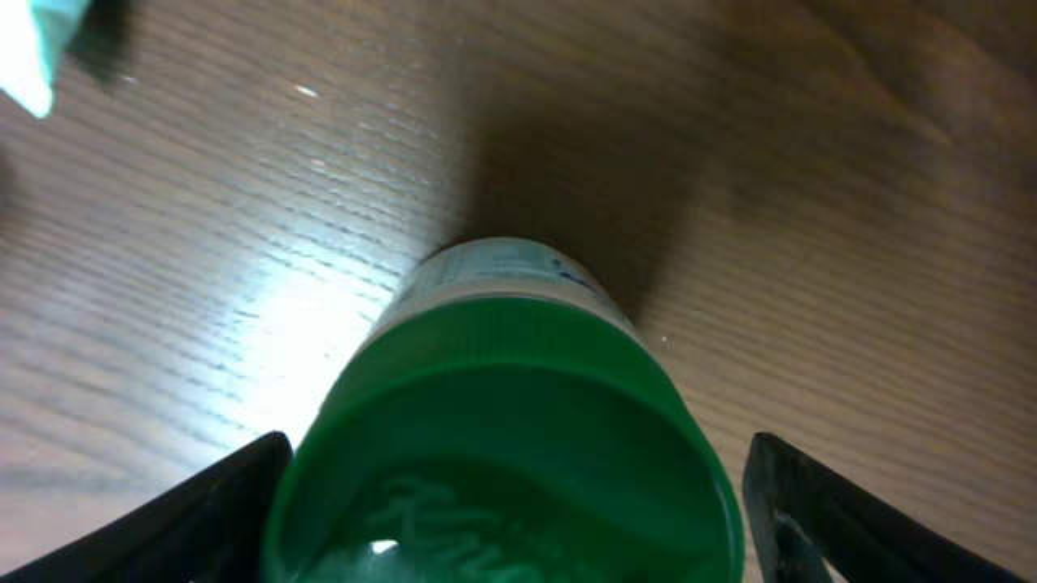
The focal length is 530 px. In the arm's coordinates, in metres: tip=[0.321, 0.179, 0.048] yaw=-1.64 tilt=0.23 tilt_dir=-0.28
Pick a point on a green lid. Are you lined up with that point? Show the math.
Green lid: at (506, 462)
Where the gripper would land: (512, 482)
Gap right in the picture ≈ -0.001 m
Gap up in the picture ≈ 0.017 m
Picture right, in the arm's axes = (cos(yaw), sin(yaw)) = (cos(-1.64), sin(-1.64)) = (-0.069, -0.998)
Picture up, in the arm's axes = (-sin(yaw), cos(yaw)) = (0.998, -0.069)
Move = gap right × picture right + gap up × picture up = -0.001 × (-0.069, -0.998) + 0.017 × (0.998, -0.069) = (0.017, 0.000) m
New position = tip + move = (0.321, 0.179) + (0.017, 0.000) = (0.338, 0.179) m
Length of the move = √(0.017² + 0.000²) = 0.017 m
Lined up (within 0.02 m)? 0.017 < 0.02, so yes
